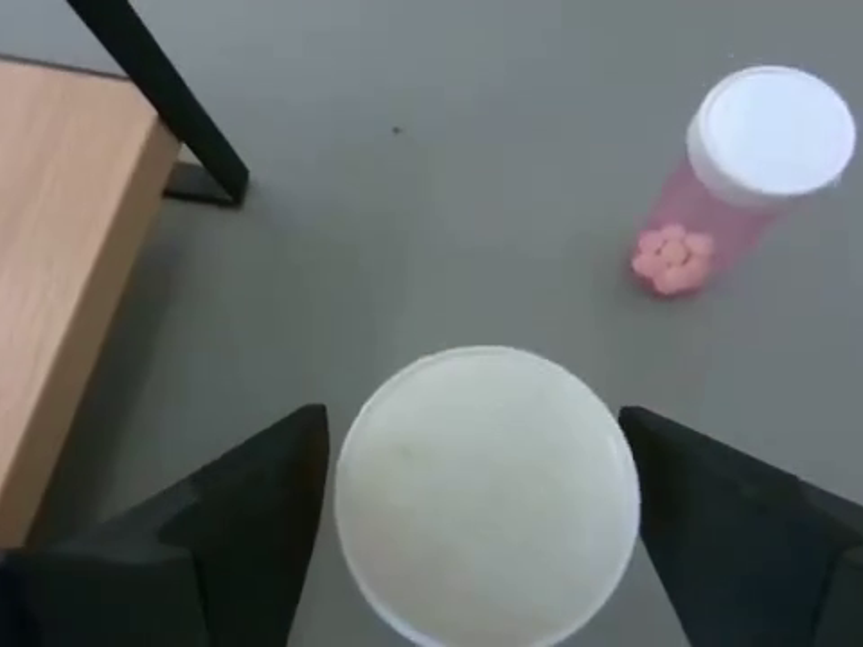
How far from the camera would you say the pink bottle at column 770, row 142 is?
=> 10.4 cm
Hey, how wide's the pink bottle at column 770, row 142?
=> 2.4 cm
